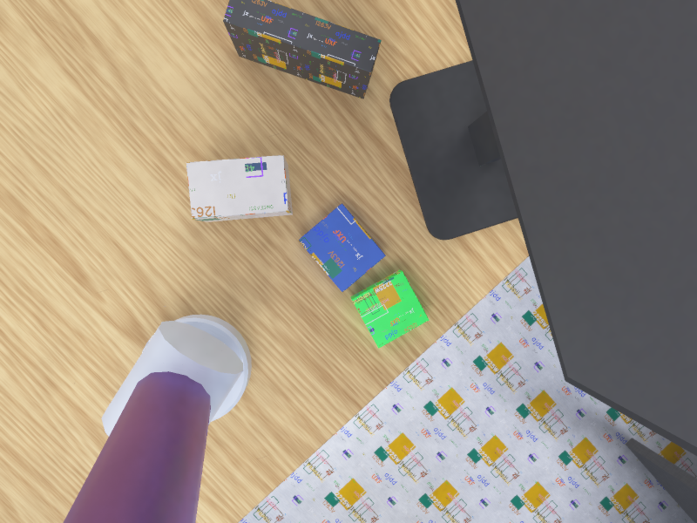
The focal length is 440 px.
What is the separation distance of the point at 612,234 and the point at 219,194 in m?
0.404

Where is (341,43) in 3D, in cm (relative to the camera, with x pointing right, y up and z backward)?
(-0.7, 24.5, -49.9)

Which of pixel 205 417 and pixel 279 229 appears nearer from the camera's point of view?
pixel 205 417

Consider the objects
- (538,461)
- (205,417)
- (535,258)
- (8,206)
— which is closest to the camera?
(205,417)

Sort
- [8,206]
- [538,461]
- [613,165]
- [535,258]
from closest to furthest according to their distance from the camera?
[613,165], [535,258], [8,206], [538,461]

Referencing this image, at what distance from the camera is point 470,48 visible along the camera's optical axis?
495mm

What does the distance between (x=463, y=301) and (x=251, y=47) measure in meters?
0.426

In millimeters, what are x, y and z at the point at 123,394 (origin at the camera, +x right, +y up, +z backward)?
(-235, -139, -464)

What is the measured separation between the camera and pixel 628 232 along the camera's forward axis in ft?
1.096

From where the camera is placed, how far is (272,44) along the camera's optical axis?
511mm

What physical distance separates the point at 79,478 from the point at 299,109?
1.883ft

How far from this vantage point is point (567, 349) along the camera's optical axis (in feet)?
1.604

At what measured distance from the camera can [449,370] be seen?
1.489 metres

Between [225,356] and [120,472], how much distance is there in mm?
223

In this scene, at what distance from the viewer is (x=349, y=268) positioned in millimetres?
584

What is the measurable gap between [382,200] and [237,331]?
10.32 inches

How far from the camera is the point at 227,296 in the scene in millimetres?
597

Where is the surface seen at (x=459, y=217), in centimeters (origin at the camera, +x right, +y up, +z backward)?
(15.0, 5.9, -60.0)

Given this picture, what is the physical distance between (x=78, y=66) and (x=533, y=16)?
54.5cm

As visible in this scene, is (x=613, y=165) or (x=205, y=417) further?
(x=205, y=417)

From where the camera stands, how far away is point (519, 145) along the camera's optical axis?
1.489 feet

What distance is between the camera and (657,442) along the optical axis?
1540 mm
